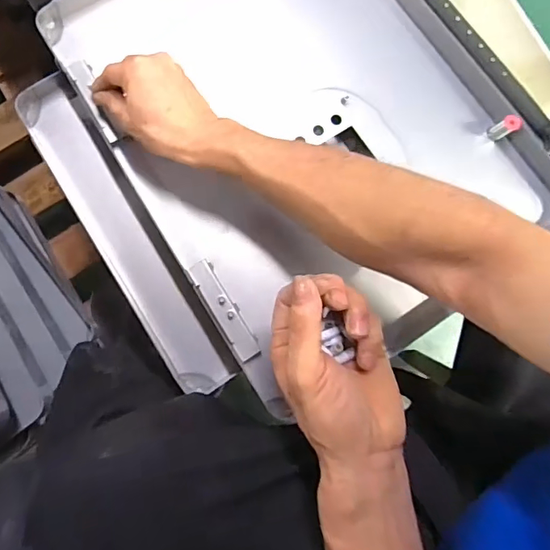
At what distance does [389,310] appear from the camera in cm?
46.9

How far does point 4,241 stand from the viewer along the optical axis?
630mm

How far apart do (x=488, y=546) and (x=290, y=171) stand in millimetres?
288

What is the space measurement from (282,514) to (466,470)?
6.91 inches

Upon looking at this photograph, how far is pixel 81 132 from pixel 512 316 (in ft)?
1.381

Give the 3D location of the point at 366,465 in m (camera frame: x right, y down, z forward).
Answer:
(0.052, 0.107, 0.316)

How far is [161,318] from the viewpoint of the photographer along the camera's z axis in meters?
0.490

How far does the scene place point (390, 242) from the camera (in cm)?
33.7

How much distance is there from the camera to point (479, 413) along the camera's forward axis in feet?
1.503

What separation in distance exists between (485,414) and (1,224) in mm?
615

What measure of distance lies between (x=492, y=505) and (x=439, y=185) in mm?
242

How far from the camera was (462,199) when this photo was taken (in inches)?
12.71

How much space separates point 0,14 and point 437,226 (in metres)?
0.831

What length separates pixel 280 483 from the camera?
383 mm

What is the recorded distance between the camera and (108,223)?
48.7cm

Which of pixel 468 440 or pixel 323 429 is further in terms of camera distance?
pixel 468 440

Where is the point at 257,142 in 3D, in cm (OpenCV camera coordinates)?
(-1.5, -10.7, 37.0)

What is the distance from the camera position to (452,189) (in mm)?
328

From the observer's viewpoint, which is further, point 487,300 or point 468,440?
point 468,440

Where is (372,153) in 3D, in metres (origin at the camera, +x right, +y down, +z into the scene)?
(0.095, -0.124, 0.474)
